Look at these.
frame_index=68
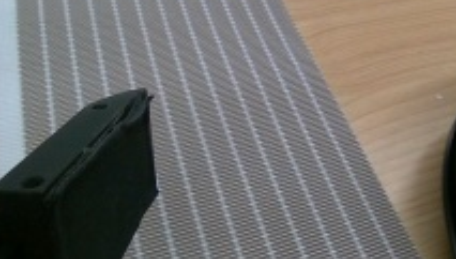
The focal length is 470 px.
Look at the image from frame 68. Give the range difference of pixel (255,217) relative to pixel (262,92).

-3.9 centimeters

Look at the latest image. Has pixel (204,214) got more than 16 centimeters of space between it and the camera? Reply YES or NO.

YES

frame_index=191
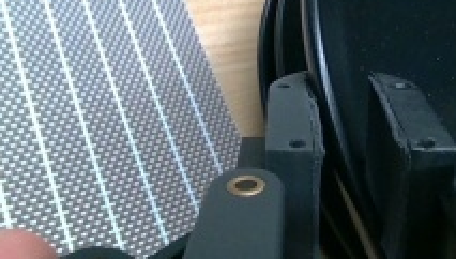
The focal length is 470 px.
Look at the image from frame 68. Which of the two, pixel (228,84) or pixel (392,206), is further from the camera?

pixel (228,84)

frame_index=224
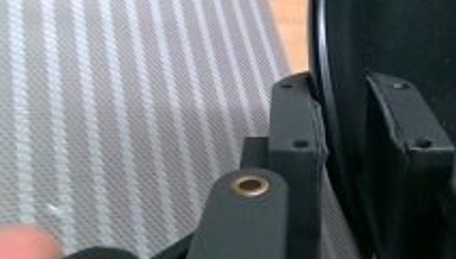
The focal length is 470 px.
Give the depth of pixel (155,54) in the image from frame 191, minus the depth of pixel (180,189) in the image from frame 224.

-3.3 centimeters

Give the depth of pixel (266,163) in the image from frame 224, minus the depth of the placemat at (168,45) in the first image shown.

-17.5 centimeters

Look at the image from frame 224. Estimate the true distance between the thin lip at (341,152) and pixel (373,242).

1.8 centimeters

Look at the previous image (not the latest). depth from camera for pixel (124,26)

17.4 centimeters

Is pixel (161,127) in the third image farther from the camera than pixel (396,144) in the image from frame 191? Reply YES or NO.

YES

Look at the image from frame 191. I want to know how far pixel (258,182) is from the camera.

7.3 centimeters

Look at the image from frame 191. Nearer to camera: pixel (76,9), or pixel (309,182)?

pixel (309,182)

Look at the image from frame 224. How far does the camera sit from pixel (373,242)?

8.8 centimeters

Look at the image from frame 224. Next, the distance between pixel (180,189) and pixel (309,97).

12.2 centimeters

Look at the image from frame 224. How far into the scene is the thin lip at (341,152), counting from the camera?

9.0 centimeters

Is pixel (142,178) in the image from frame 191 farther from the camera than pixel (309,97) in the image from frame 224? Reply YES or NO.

YES

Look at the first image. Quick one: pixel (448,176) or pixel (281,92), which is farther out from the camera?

pixel (281,92)

